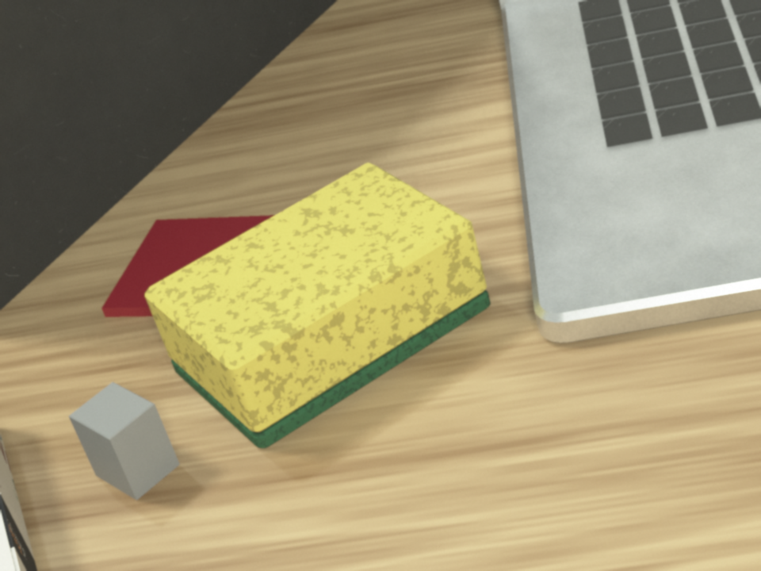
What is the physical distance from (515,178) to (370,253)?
99mm

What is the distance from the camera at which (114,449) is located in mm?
458

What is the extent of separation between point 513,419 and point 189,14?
255 millimetres

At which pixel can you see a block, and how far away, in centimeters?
(124, 440), 46.0 centimeters

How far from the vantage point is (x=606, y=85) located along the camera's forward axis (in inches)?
22.66

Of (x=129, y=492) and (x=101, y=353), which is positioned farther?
(x=101, y=353)

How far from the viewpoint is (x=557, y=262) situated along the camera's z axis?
0.497 meters

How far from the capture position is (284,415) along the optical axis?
474mm

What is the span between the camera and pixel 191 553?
1.465ft

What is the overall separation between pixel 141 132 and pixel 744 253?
0.255 metres

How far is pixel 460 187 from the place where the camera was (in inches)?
22.34

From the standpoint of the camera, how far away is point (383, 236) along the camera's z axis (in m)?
0.490

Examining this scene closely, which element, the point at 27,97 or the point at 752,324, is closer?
the point at 752,324

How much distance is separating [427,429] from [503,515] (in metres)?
0.045

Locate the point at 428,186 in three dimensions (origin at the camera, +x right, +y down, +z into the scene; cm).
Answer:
(1.8, -3.6, 57.3)

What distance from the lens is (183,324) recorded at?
18.85 inches

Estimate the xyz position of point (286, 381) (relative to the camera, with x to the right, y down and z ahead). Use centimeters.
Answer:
(-2.8, 2.9, 46.9)

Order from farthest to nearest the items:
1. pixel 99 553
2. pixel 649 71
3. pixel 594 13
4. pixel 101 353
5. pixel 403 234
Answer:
pixel 594 13 > pixel 649 71 > pixel 101 353 > pixel 403 234 > pixel 99 553
